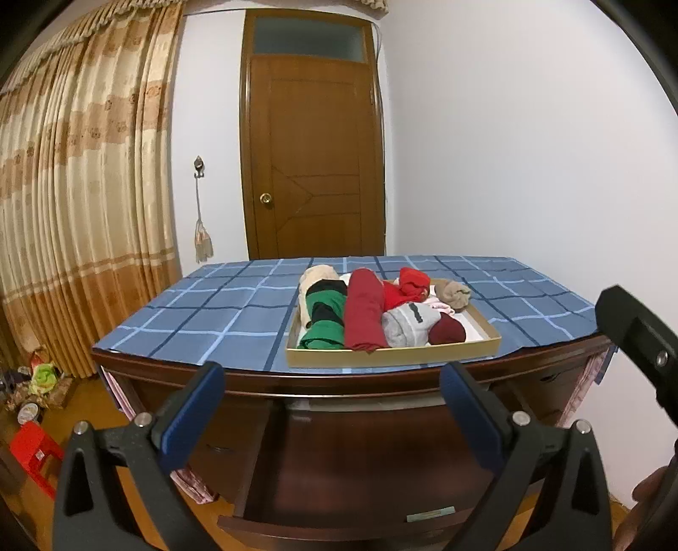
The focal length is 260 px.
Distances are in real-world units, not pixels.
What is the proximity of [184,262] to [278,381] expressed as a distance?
1.34 m

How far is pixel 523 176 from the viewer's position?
678 mm

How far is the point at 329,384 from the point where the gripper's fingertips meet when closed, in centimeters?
21.7

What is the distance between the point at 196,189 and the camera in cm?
124.5

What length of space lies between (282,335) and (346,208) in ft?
4.31

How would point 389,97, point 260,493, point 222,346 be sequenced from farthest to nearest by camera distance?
1. point 389,97
2. point 222,346
3. point 260,493

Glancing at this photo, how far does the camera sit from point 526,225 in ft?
2.36

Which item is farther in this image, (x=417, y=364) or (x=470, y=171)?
(x=470, y=171)

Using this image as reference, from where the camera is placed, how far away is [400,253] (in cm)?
168.3

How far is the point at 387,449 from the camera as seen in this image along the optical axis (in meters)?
0.35

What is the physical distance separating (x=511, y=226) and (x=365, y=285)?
0.80 meters

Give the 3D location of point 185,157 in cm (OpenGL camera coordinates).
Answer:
(-82.6, 75.1, -115.6)

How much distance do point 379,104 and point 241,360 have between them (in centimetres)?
174.3

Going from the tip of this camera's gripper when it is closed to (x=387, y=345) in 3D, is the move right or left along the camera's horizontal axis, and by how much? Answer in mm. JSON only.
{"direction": "right", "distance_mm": 74}

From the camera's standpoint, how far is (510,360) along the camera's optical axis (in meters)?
0.32

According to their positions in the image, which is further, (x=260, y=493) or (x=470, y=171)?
(x=470, y=171)

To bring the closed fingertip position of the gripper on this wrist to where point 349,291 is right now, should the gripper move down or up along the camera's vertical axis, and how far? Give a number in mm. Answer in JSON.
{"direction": "up", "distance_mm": 33}

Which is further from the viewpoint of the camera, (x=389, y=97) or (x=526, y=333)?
(x=389, y=97)

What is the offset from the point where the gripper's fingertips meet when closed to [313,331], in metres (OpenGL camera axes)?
(-0.024, -0.020, -0.209)

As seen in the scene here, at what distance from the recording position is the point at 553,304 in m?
0.44

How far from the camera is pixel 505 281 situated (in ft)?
1.95

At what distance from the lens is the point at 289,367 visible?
333 millimetres

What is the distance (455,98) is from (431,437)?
1.31m

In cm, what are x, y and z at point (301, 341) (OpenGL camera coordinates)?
(-4.3, -7.2, -35.3)

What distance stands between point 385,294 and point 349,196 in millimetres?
1273

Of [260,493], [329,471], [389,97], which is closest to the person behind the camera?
[260,493]

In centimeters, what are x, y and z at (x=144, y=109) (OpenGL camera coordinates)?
(-99.3, 95.6, -84.4)
